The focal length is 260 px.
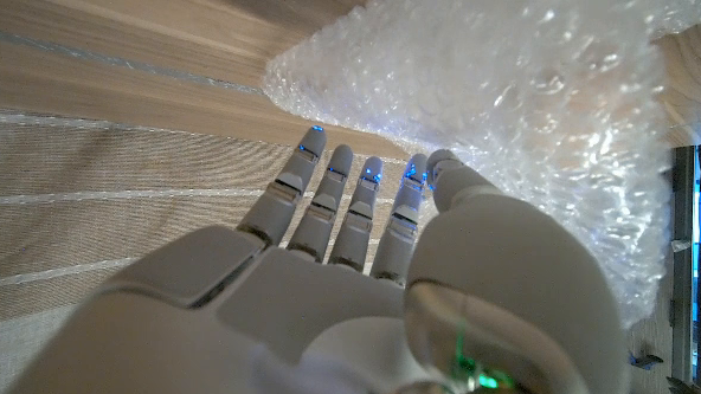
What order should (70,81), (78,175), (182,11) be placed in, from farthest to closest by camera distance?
1. (78,175)
2. (70,81)
3. (182,11)

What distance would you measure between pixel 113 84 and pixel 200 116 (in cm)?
11.5

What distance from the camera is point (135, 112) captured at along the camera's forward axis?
16.19 inches

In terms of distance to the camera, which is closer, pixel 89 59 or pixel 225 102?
pixel 89 59

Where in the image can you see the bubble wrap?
(527,122)

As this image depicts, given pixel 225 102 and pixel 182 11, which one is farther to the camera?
pixel 225 102

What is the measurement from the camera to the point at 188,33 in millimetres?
206

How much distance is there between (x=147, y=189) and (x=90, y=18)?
365 mm

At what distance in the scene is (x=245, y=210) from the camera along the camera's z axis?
578 mm

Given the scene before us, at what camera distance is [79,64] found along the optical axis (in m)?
0.266

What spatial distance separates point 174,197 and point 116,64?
11.79 inches

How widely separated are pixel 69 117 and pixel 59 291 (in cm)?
25.5

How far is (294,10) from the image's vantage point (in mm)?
173

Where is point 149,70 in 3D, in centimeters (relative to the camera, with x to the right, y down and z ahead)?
(-19.4, -11.4, 27.2)

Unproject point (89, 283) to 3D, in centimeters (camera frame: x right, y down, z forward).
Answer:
(-43.0, 13.3, 46.2)

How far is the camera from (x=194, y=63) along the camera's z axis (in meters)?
0.253

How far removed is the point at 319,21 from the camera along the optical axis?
18.1 centimetres

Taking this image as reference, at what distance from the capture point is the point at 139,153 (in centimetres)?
48.9
